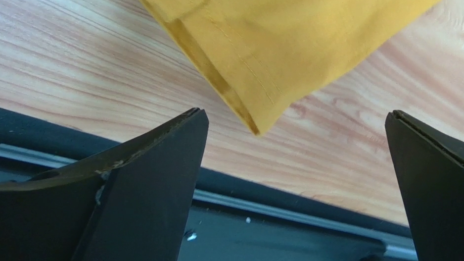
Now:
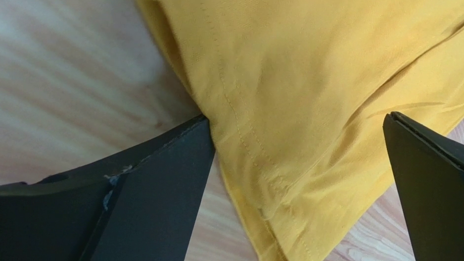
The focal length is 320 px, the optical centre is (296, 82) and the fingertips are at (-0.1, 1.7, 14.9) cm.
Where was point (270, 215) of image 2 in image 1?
[192, 28]
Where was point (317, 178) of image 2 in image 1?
out of view
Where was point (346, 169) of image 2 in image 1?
out of view
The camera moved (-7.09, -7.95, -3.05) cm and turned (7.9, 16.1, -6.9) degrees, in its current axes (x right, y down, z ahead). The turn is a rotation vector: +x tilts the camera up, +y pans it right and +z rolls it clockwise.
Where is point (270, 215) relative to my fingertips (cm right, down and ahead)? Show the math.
Match in image 1: (192, 28)
Lens distortion: small
With the camera's turn undone = (192, 28) rotated by (-7.9, -16.1, 6.9) degrees = (88, 49)
Parallax in x = 88 - 270 = -182 px
Pixels from centre = 88 - 296 = -208 px
Depth = (focal length * move right - pixels from centre * move ahead) / parallax = (320 * (-7.09) - (-208) * (-3.05)) / (-182) = (-2268.8 - 634.4) / (-182) = -2903.2 / (-182) = 16.0 cm
Right of the camera = (x - centre x) * depth / focal length = (270 - 296) * 16.0 / 320 = -1.3 cm
Down from the camera = (y - centre y) * depth / focal length = (215 - 82) * 16.0 / 320 = 6.7 cm
From the fingertips = (right, down, depth) - fingertips = (-1.3, 6.7, 16.0) - (-0.1, 1.7, 14.9) = (-1.2, 5.0, 1.1) cm
Between the fingers? no
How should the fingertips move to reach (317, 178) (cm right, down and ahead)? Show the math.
Match in image 1: out of view, so can't triangulate
Estimated depth ≈ 19.0 cm
Right of the camera = (x - centre x) * depth / focal length = (317 - 296) * 19.0 / 320 = 1.2 cm
Down from the camera = (y - centre y) * depth / focal length = (178 - 82) * 19.0 / 320 = 5.7 cm
From the fingertips = (right, down, depth) - fingertips = (1.2, 5.7, 19.0) - (-0.1, 1.7, 14.9) = (1.3, 4.0, 4.1) cm
Between the fingers? no
